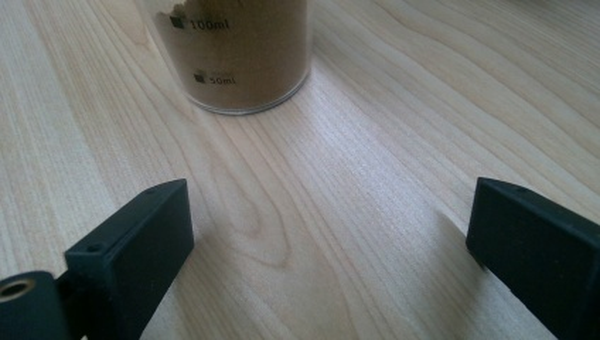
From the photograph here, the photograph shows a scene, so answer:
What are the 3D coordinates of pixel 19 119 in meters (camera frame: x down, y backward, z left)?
(-0.020, -0.121, 0.111)

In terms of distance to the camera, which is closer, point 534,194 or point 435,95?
point 534,194

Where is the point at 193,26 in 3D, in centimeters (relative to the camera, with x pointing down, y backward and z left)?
(-4.3, -9.2, 3.2)

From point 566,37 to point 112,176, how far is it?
0.219 meters

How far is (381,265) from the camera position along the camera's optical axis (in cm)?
10.0

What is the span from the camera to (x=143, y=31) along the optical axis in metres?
0.148

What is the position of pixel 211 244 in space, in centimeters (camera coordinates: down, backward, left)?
(2.4, -10.1, 2.9)

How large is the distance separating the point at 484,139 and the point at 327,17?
0.096 metres

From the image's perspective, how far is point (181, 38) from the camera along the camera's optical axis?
0.097 m

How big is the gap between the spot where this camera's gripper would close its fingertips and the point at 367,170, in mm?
18

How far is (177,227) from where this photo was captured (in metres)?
0.077

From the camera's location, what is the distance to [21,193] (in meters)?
0.107

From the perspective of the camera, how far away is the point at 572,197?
0.373 feet

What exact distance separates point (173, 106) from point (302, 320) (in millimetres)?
96

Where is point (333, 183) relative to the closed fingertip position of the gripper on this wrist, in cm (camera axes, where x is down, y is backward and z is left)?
(-0.2, -0.1, -0.4)

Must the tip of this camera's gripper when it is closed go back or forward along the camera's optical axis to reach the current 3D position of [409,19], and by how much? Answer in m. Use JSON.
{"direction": "forward", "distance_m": 0.047}

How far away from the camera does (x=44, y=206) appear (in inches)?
4.13

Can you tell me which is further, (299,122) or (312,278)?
(299,122)

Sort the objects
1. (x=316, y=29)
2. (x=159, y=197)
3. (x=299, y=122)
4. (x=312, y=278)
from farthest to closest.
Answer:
(x=316, y=29) > (x=299, y=122) > (x=312, y=278) > (x=159, y=197)

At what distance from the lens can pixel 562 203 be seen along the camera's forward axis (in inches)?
4.43

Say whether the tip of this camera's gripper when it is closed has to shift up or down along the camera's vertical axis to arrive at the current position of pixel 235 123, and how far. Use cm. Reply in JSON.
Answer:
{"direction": "up", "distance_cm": 2.5}

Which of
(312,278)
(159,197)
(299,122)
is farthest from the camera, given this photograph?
(299,122)

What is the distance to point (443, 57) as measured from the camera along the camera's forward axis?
0.479 ft

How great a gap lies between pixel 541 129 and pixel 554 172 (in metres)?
0.020

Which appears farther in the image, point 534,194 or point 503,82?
point 503,82

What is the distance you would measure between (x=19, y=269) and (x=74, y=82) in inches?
3.09

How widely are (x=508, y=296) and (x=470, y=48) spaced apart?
11.4 centimetres
